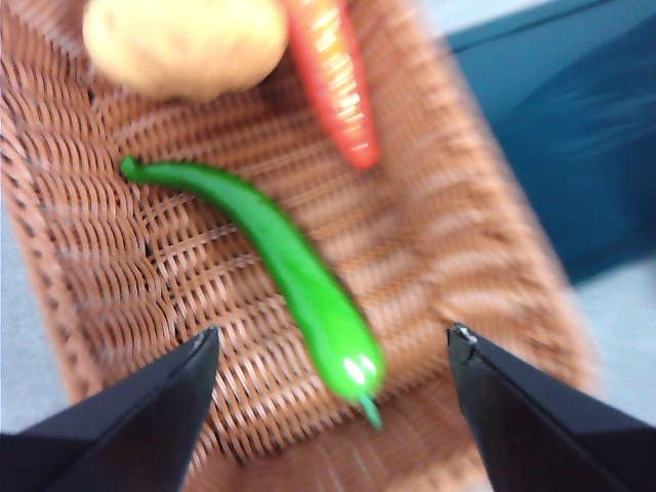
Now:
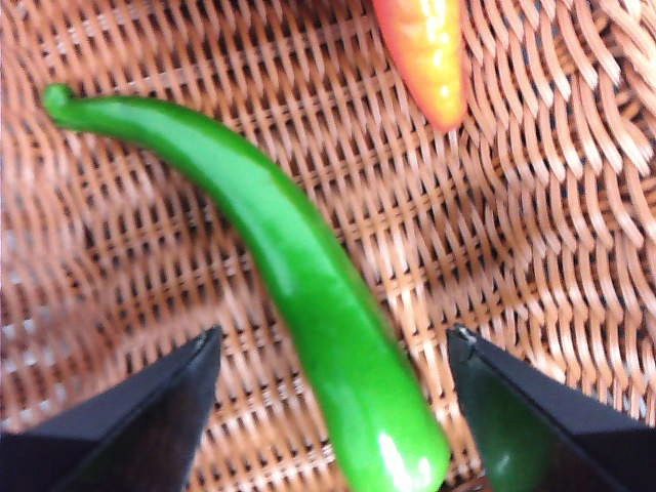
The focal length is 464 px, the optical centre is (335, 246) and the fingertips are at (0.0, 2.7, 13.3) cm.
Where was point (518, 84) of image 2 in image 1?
[400, 140]
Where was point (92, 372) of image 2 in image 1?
[156, 331]
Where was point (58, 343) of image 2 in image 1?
[136, 311]
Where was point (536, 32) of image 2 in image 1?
[405, 112]
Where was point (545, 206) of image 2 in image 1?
[430, 210]
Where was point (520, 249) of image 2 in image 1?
[421, 238]
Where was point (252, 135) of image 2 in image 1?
[249, 179]
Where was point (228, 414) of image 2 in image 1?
[244, 358]
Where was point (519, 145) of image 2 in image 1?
[408, 175]
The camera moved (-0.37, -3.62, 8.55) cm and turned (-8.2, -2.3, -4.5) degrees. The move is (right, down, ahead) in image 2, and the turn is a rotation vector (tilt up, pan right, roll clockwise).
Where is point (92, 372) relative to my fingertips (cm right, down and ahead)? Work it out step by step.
Same point in image 1: (156, 331)
Lens distortion: small
With the camera's turn undone = (156, 331) rotated by (8.2, 2.3, 4.5) degrees = (176, 250)
Disparity in y = 250 − 372 = -122 px
Pixels from centre = 250 − 246 = 4 px
Depth = (focal length × move down − pixels from centre × move ahead) / disparity = (464 × (-3.62) − 4 × 8.55) / (-122) = (-1679.68 − 34.2) / (-122) = -1713.88 / (-122) = 14.0 cm
Right of the camera = (x − centre x) × depth / focal length = (92 − 335) × 14.0 / 464 = -7.3 cm
Down from the camera = (y − centre y) × depth / focal length = (372 − 246) × 14.0 / 464 = 3.8 cm
Offset = (right, down, depth) − fingertips = (-7.3, 3.8, 14.0) − (0.0, 2.7, 13.3) = (-7.3, 1.1, 0.7) cm
Between the fingers? no
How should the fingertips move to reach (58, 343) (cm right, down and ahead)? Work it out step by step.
Same point in image 1: (136, 311)
Lens distortion: small
With the camera's turn undone = (136, 311) rotated by (8.2, 2.3, 4.5) degrees = (157, 229)
Disparity in y = 229 − 343 = -114 px
Pixels from centre = 229 − 246 = -17 px
Depth = (focal length × move down − pixels from centre × move ahead) / disparity = (464 × (-3.62) − (-17) × 8.55) / (-114) = (-1679.68 − (-145.35)) / (-114) = -1534.33 / (-114) = 13.5 cm
Right of the camera = (x − centre x) × depth / focal length = (58 − 335) × 13.5 / 464 = -8.1 cm
Down from the camera = (y − centre y) × depth / focal length = (343 − 246) × 13.5 / 464 = 2.8 cm
Offset = (right, down, depth) − fingertips = (-8.1, 2.8, 13.5) − (0.0, 2.7, 13.3) = (-8.1, 0.1, 0.2) cm
Between the fingers? no
